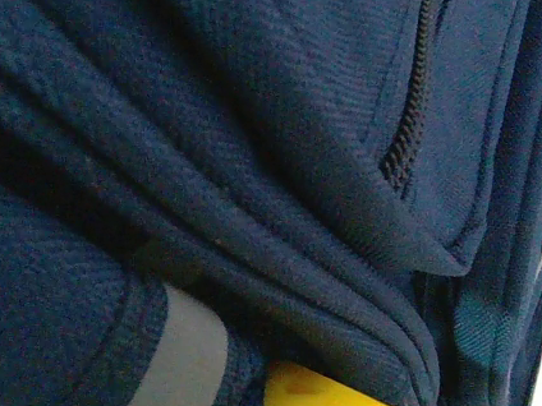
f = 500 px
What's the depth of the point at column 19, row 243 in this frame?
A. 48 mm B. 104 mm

A. 48 mm

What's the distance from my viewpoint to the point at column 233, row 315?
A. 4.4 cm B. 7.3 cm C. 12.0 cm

B. 7.3 cm

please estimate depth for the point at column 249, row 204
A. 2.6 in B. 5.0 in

A. 2.6 in

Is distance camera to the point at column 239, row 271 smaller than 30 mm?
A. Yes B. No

B. No

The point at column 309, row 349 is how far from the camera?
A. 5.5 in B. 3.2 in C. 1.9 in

B. 3.2 in

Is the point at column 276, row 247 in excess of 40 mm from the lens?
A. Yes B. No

A. Yes

